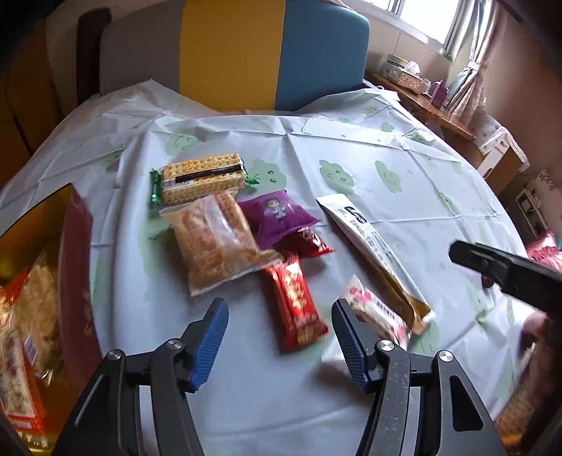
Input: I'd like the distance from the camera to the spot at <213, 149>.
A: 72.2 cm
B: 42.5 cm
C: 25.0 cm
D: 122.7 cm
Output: C
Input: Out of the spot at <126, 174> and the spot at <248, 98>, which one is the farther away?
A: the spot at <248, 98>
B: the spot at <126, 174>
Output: A
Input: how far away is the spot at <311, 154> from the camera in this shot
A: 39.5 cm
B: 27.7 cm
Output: B
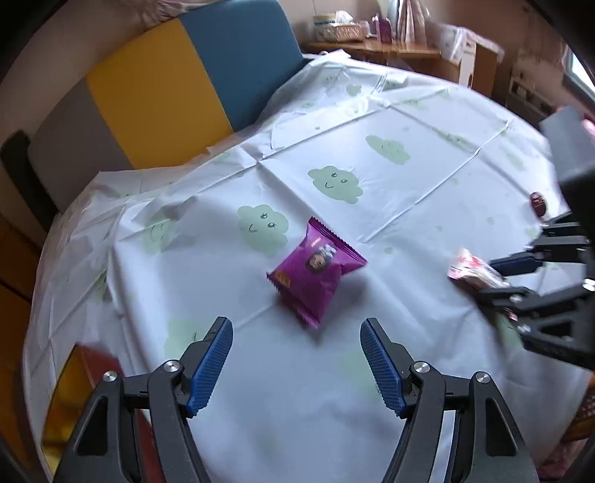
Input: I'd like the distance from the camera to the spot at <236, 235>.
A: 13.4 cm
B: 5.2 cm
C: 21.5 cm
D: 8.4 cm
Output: C
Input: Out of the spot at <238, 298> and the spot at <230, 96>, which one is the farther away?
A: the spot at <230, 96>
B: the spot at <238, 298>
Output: A
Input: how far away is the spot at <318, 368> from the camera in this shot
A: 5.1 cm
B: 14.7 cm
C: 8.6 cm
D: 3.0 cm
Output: B
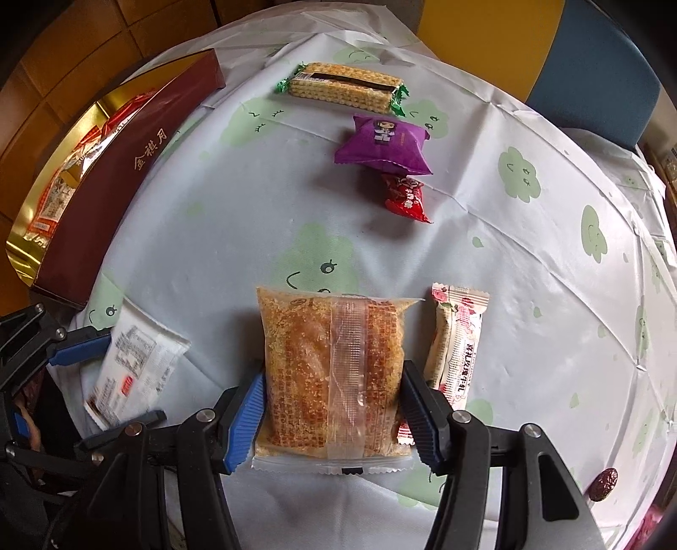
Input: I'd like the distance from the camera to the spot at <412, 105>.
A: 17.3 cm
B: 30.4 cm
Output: A
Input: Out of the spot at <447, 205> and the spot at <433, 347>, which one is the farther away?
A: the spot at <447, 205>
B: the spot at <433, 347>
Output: A
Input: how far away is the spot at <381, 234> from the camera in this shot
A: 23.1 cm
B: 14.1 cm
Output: B
